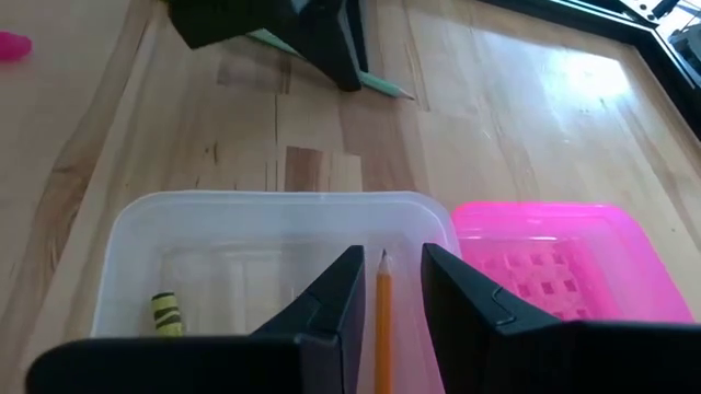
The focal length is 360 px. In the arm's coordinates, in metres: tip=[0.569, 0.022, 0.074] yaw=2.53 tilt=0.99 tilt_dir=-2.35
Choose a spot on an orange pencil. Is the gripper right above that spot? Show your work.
Orange pencil: at (382, 317)
Spot straight below the gripper: (342, 320)
Gap right in the image ≈ 0.017 m
Gap up in the image ≈ 0.001 m
Image right, in the arm's axes = (cos(yaw), sin(yaw)) = (cos(2.53), sin(2.53)) = (-0.819, 0.574)
Image up, in the arm's axes = (-sin(yaw), cos(yaw)) = (-0.574, -0.819)
Move = gap right · image right + gap up · image up = 0.017 · (-0.819, 0.574) + 0.001 · (-0.574, -0.819) = (-0.014, 0.009) m
Goal = tip + move = (0.569, 0.022) + (-0.014, 0.009) = (0.555, 0.031) m
Distance to move = √((-0.014)² + 0.009²) = 0.017 m
Lined up (within 0.02 m)? 0.017 < 0.02, so yes
